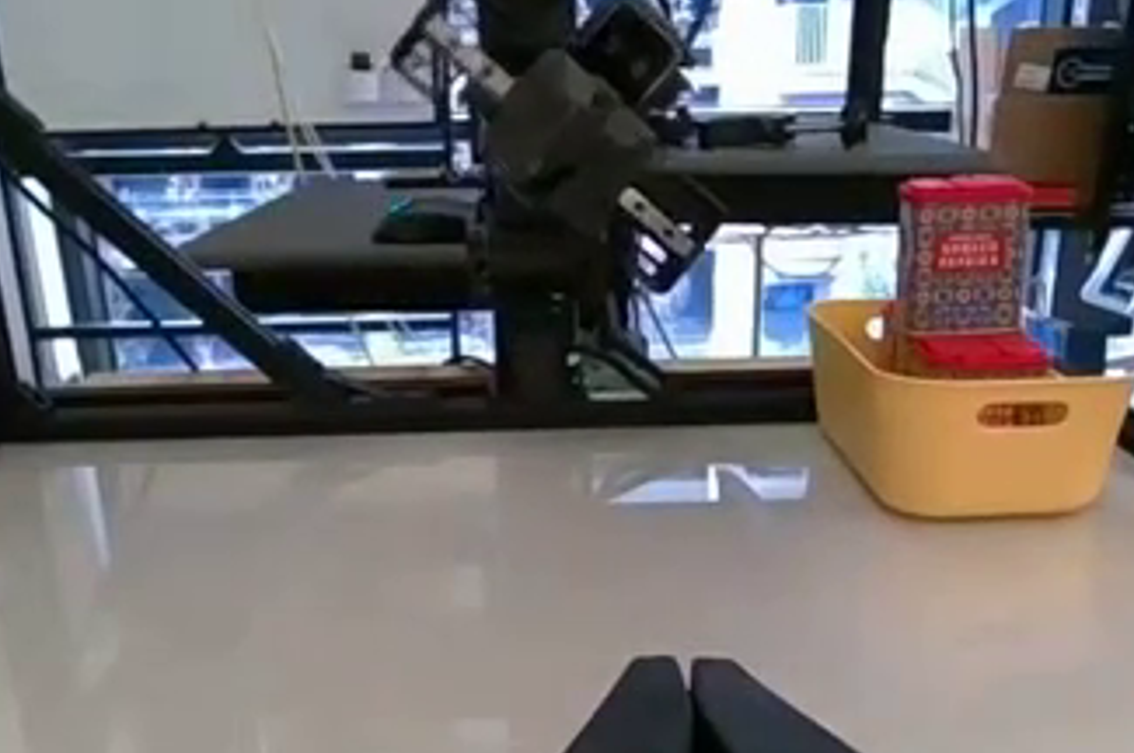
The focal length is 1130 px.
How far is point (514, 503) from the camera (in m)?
0.62
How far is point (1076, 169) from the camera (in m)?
2.17
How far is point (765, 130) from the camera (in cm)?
115.2
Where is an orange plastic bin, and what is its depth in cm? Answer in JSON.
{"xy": [996, 444], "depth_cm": 56.4}
